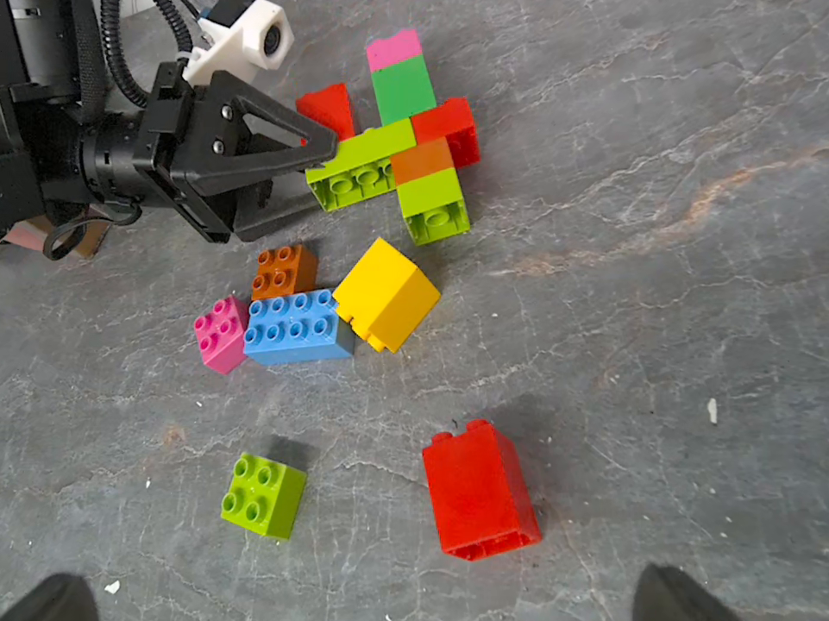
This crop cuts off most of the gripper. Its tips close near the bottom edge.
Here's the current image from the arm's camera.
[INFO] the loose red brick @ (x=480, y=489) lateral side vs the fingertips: Right.
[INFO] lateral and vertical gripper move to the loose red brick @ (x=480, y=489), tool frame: Right: 0.044 m; down: 0.082 m.
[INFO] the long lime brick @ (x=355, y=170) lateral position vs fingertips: Left: 0.007 m.
